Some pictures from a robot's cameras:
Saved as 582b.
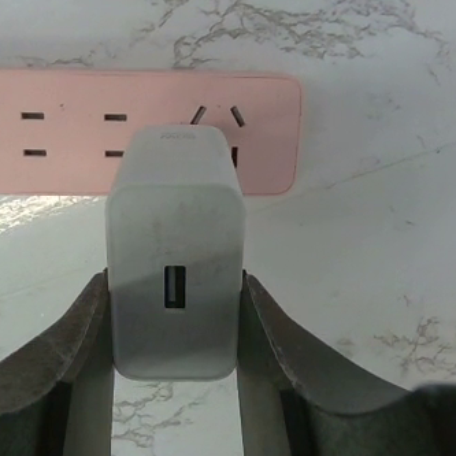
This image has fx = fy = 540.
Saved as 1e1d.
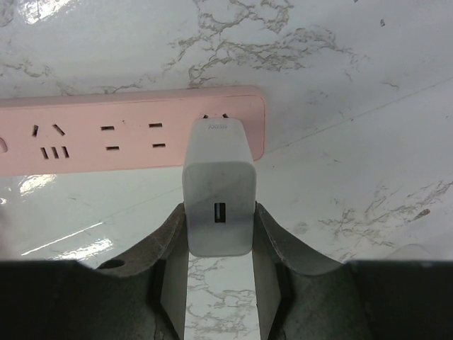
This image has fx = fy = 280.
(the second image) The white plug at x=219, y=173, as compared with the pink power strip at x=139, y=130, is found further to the right in the image.
